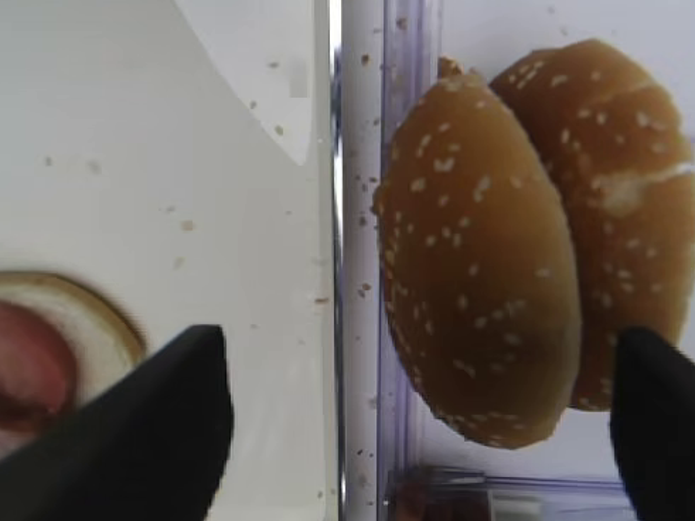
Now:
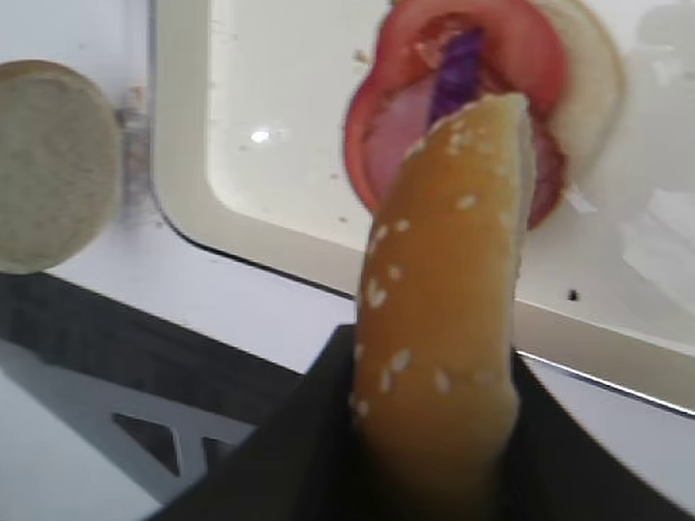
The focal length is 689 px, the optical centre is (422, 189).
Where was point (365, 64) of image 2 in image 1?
out of view
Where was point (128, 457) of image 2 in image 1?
out of view
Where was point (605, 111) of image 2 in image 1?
hidden
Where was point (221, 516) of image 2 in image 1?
on the gripper
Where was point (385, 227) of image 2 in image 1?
moved
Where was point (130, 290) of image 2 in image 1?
out of view
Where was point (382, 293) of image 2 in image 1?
moved
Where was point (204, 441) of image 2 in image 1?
out of view
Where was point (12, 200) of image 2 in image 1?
out of view
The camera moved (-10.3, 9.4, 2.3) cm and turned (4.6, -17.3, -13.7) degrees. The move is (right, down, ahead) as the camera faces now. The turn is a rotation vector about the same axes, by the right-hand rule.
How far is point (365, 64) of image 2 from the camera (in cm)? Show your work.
Match in image 1: out of view, so can't triangulate
Estimated depth ≈ 27.2 cm
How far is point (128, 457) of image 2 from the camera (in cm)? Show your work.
Match in image 1: out of view, so can't triangulate
Estimated depth ≈ 39.8 cm
